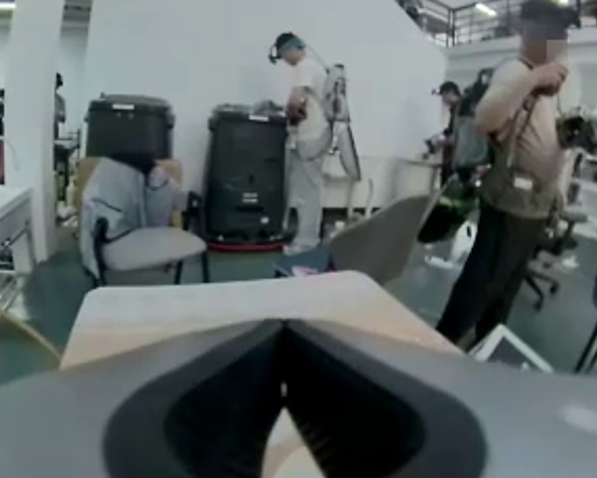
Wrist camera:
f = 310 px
pixel column 70, row 164 z-depth (metres): 2.73
pixel column 70, row 214 behind pixel column 539, row 277 (depth) (metres): 0.31
true distance pixel column 539, row 277 to pixel column 70, row 214 (metres): 3.73
pixel column 428, row 273 distance to camera (metres): 2.41
sensor-to-pixel column 415, row 137 distance (metres): 3.49
